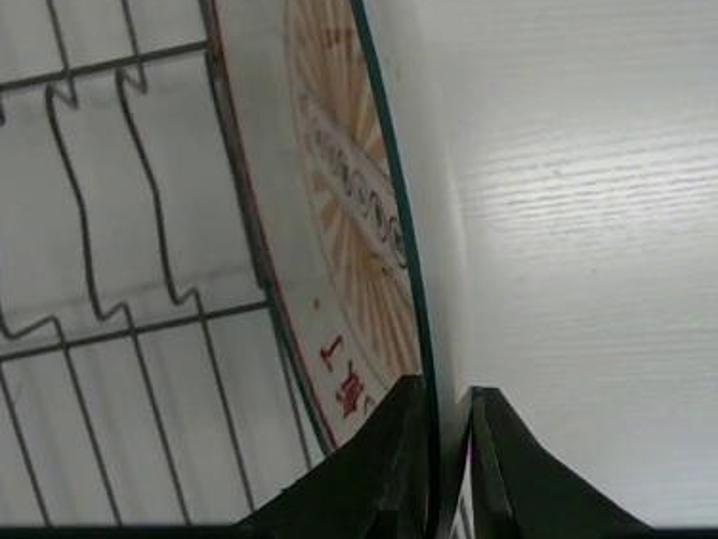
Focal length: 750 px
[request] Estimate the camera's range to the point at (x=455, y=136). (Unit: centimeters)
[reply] 33.1
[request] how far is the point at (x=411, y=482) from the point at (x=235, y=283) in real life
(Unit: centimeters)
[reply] 24.9
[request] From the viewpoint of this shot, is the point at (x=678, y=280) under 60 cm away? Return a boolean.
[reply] true
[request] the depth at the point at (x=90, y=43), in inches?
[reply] 13.4
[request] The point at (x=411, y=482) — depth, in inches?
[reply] 4.2
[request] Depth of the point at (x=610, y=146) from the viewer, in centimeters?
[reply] 32.4
